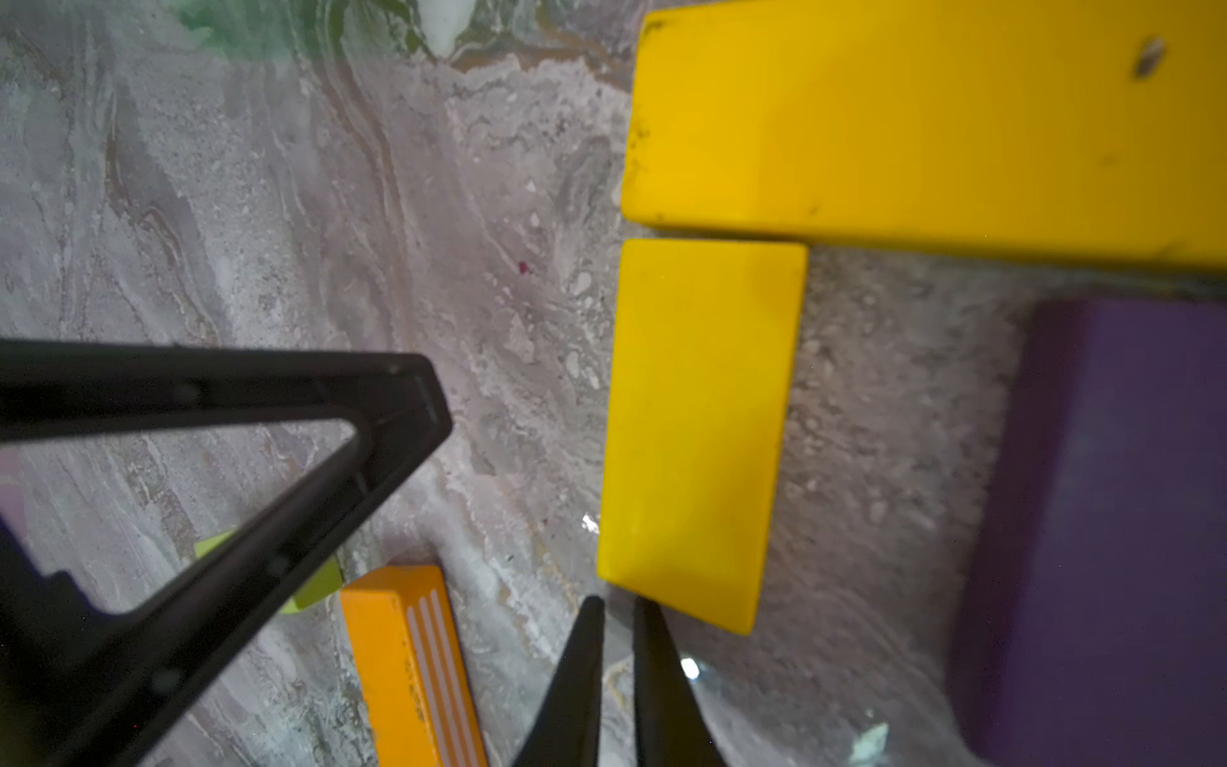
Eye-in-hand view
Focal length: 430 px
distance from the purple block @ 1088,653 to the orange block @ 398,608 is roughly 13.3 centimetres
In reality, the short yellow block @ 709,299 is 3.0 centimetres wide.
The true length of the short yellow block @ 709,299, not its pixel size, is 6.0 centimetres.
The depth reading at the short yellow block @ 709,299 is 6.9 centimetres.
